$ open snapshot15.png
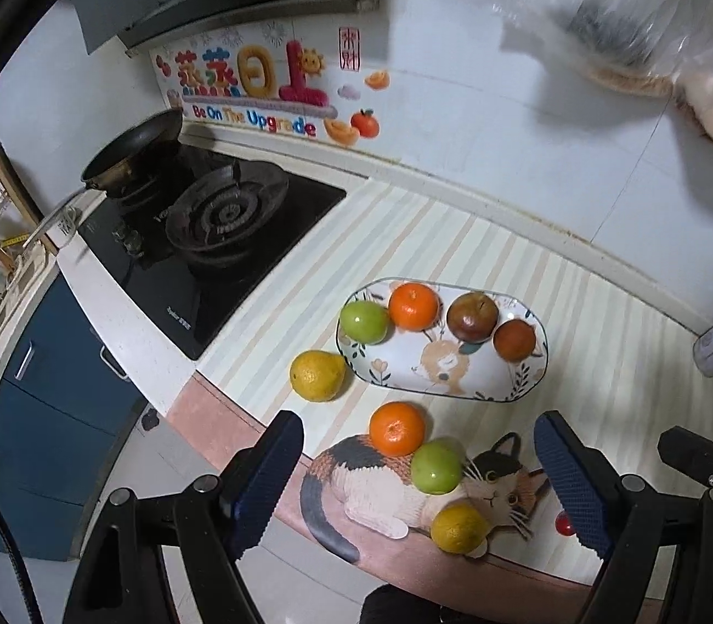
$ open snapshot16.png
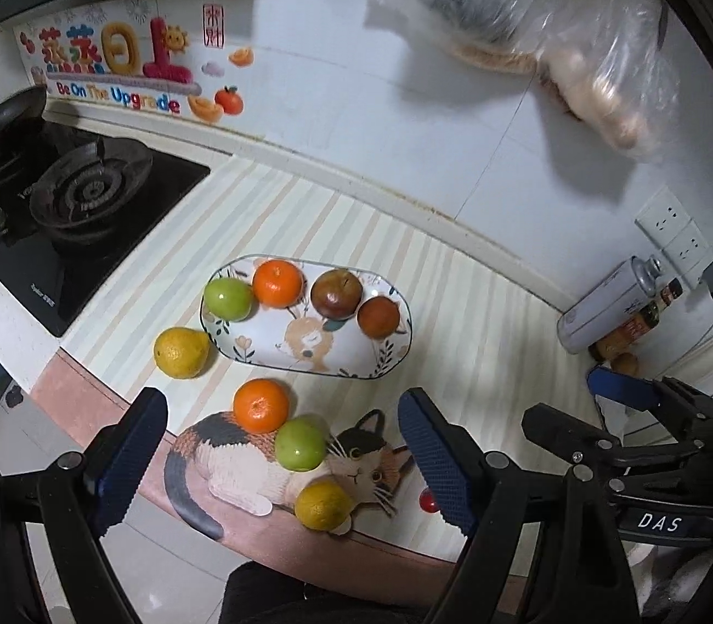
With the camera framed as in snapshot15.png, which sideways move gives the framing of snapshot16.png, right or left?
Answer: right
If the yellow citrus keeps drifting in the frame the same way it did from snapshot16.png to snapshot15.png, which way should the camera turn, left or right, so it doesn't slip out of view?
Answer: right
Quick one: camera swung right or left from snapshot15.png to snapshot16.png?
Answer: right
